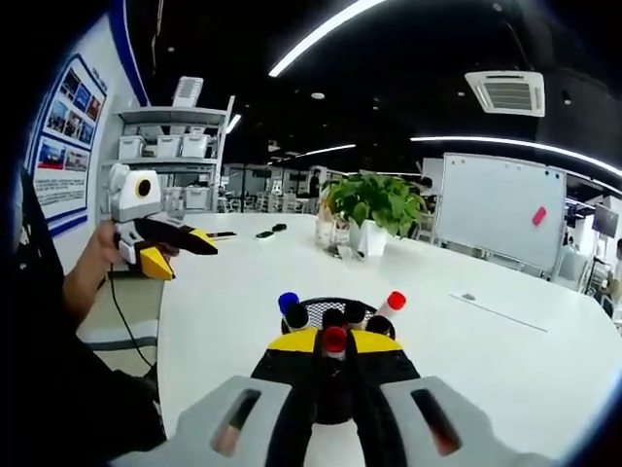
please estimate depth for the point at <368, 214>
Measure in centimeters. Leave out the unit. 63.8
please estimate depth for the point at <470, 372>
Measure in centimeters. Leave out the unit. 17.8
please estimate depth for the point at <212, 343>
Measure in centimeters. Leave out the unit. 21.0
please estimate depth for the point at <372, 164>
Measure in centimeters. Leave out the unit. 497.0
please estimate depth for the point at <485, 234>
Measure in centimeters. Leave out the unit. 98.5
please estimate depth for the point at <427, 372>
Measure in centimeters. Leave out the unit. 19.6
